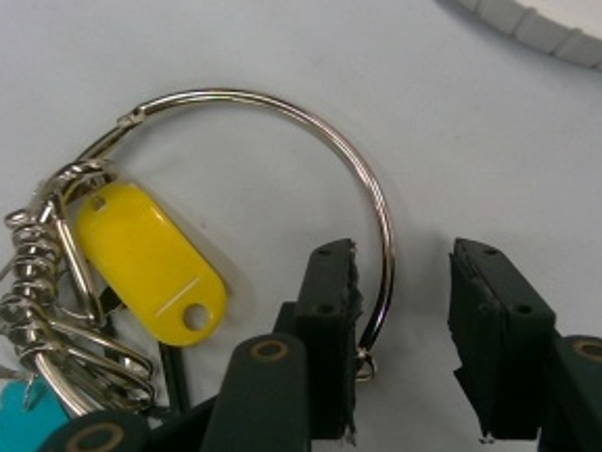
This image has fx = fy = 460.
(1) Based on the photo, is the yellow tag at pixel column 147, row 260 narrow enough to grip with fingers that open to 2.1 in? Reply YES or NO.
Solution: YES.
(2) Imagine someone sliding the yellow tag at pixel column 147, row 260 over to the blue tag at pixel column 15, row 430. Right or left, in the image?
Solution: Left.
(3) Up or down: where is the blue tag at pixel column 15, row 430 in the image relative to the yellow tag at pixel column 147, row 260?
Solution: Down.
